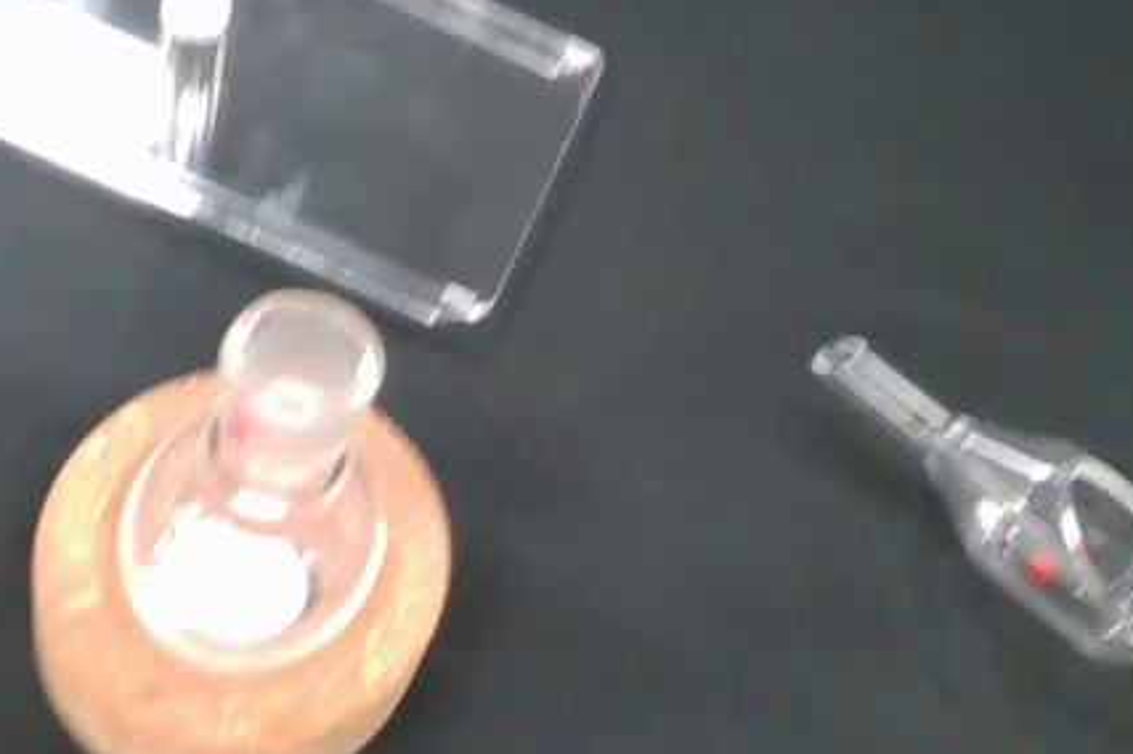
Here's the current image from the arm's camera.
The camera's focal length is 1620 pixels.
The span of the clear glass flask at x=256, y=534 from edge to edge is 0.05 m.
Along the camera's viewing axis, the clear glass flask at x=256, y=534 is 0.30 m out.
